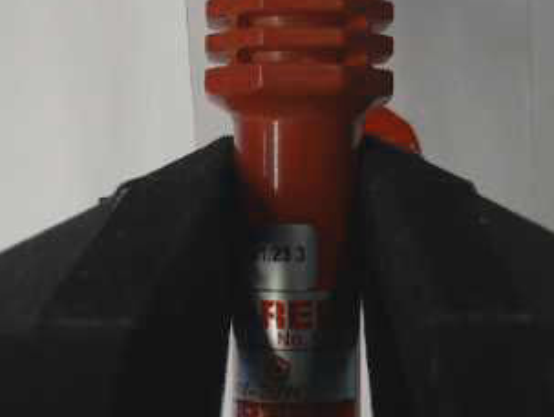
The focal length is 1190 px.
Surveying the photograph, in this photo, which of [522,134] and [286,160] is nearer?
[286,160]

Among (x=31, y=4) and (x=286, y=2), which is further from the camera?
(x=31, y=4)

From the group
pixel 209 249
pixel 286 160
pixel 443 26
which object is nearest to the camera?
pixel 209 249

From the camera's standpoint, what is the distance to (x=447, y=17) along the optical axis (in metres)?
0.189

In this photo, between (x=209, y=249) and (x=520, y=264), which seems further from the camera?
(x=209, y=249)

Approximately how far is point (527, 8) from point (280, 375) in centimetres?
8.1

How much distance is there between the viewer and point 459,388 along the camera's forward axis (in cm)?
7.5

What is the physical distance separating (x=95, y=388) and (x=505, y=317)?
29 mm

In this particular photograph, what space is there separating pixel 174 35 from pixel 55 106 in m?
0.024

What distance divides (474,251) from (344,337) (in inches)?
1.94

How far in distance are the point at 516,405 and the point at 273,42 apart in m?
0.077

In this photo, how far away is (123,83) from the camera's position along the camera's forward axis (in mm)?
205

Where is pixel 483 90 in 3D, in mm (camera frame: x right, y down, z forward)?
(34, -19, 192)

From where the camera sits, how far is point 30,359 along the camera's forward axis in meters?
0.078

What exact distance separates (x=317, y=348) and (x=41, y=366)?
71mm

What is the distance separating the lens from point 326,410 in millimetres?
145

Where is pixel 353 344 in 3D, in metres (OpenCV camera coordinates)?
(0.010, 0.017, 0.148)

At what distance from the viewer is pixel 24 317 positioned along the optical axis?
0.279 feet

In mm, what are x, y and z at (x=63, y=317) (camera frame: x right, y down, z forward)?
(-15, 8, 85)

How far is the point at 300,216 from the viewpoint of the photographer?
14.5cm

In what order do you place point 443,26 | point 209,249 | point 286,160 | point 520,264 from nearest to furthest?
point 520,264 < point 209,249 < point 286,160 < point 443,26

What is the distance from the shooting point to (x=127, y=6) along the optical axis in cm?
20.2

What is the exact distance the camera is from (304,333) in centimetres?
14.5
